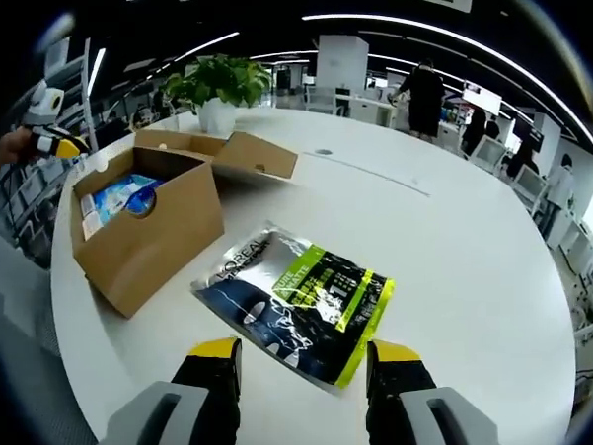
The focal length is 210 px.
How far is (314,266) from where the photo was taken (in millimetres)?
198

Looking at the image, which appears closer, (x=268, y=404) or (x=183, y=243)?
(x=268, y=404)

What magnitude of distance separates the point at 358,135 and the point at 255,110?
28.98 inches

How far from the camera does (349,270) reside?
0.644 feet

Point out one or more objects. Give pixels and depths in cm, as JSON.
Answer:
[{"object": "pouch", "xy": [298, 294], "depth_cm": 17.4}]

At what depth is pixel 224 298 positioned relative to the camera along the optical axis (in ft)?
0.55

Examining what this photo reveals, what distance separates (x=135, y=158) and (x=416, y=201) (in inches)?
20.80

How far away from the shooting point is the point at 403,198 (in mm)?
320

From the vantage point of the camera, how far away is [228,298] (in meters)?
0.17

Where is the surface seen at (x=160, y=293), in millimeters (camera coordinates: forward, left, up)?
(167, 137, -67)

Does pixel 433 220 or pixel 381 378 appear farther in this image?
pixel 433 220

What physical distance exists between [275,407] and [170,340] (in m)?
0.10

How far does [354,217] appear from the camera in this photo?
26.9 centimetres

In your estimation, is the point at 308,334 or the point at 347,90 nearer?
the point at 308,334

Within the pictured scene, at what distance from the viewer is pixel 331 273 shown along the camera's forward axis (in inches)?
7.58

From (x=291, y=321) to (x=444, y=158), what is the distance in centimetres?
76.9

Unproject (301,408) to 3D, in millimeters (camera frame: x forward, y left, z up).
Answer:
(100, -2, -125)

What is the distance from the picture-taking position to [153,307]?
155mm
